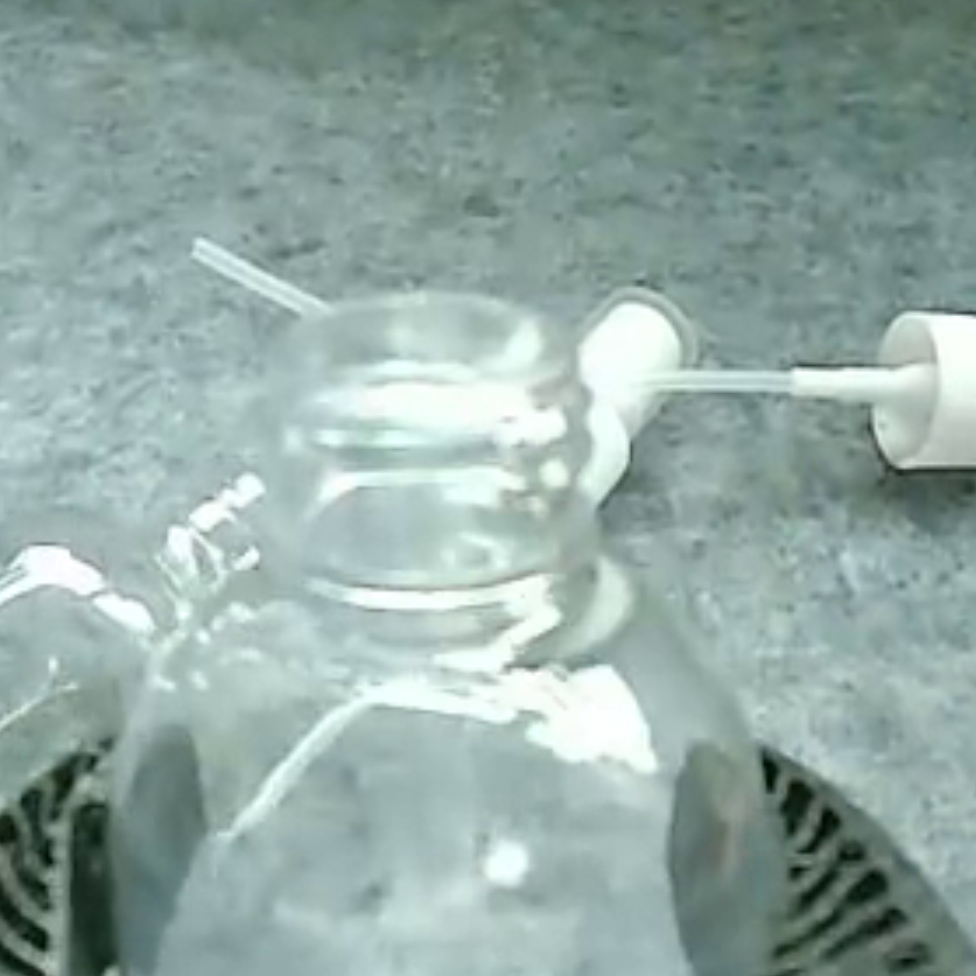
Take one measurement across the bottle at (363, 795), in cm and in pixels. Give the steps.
Real size ≈ 4.5 cm
Endpoints: (113, 795), (760, 795)
Apparent size = 760 - 113 = 647 px
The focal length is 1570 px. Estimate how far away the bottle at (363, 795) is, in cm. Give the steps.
Depth = focal length · real size / apparent size = 1570 · 4.5 / 647 = 10.9 cm
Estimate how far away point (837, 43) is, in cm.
30.7
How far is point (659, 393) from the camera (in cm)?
23.1
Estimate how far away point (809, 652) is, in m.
0.221
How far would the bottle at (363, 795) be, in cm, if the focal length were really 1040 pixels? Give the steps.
Depth = focal length · real size / apparent size = 1040 · 4.5 / 647 = 7.2 cm
